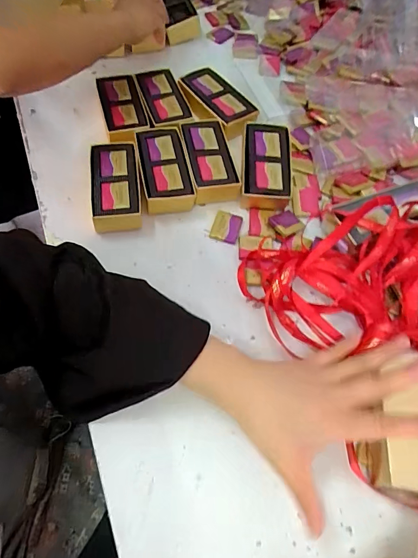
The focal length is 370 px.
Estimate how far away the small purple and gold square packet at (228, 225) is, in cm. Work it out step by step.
Edge pixels: (231, 213), (221, 242)
Physical size: about 3.5 cm
Apparent size = sqrt((231 - 221)^2 + (242 - 213)^2) = 31 px
Depth = focal length * physical size / apparent size = 370 * 3.5 / 31 = 41.8 cm
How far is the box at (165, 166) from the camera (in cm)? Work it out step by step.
Edge pixels: (157, 128), (173, 213)
Physical size: about 10.4 cm
Apparent size = sqrt((173 - 157)^2 + (213 - 128)^2) = 86 px
Depth = focal length * physical size / apparent size = 370 * 10.4 / 86 = 44.7 cm
